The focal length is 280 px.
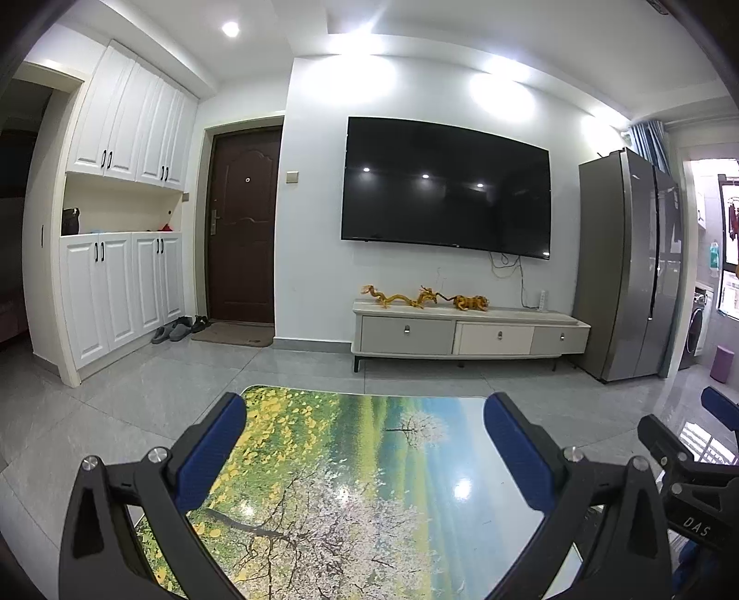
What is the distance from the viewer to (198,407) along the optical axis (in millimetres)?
1229

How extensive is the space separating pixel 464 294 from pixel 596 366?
122.5 centimetres

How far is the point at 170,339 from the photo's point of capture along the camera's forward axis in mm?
2041

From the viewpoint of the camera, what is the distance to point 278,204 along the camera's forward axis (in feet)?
6.094

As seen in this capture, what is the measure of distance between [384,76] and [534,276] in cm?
194.0

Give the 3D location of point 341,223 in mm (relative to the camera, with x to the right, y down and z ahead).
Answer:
(-168, -598, 1876)

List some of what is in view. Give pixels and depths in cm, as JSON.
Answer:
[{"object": "coffee table", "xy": [350, 484], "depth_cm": 36.5}]

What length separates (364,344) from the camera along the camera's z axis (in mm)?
1733

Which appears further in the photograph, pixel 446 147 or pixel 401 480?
pixel 446 147

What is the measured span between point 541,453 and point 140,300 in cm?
257.4

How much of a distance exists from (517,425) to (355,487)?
35.8cm

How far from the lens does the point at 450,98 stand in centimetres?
164.1

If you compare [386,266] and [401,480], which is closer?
[401,480]

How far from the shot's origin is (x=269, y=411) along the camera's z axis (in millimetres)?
538

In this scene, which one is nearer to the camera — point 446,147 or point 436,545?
point 436,545

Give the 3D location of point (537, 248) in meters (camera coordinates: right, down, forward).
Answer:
(1.282, -0.466, 1.803)

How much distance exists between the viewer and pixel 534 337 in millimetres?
1729

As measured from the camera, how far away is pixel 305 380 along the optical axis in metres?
1.647
